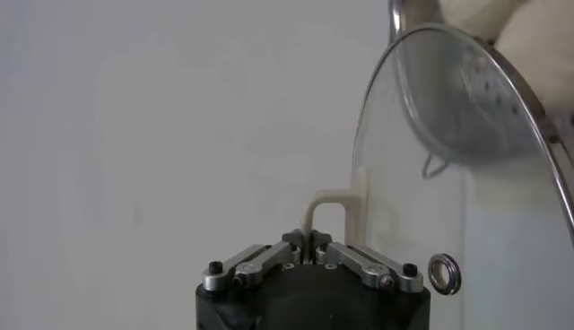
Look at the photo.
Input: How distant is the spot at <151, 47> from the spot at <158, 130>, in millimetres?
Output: 147 millimetres
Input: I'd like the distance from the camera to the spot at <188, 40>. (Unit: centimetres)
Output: 52.5 centimetres
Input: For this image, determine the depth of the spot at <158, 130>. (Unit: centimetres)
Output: 52.5 centimetres
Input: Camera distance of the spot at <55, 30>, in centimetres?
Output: 51.5 centimetres
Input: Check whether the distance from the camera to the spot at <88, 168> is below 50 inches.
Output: yes
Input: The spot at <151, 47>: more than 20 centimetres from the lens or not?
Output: yes
